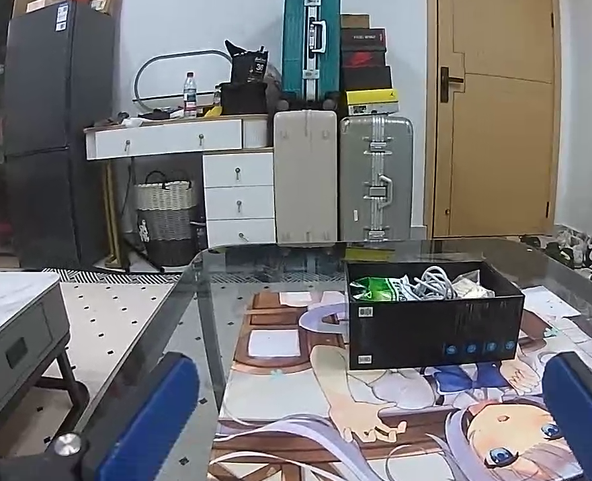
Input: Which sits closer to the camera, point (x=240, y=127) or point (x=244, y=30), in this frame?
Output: point (x=240, y=127)
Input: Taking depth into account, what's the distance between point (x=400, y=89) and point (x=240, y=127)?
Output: approx. 3.2 ft
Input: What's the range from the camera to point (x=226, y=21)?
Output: approx. 7.0 ft
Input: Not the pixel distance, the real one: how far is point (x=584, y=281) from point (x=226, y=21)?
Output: approx. 7.4 ft
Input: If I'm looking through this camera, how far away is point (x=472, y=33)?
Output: approx. 6.8 ft
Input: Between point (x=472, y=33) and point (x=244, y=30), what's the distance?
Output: approx. 4.4 ft
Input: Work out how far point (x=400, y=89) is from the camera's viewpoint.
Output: approx. 7.2 ft
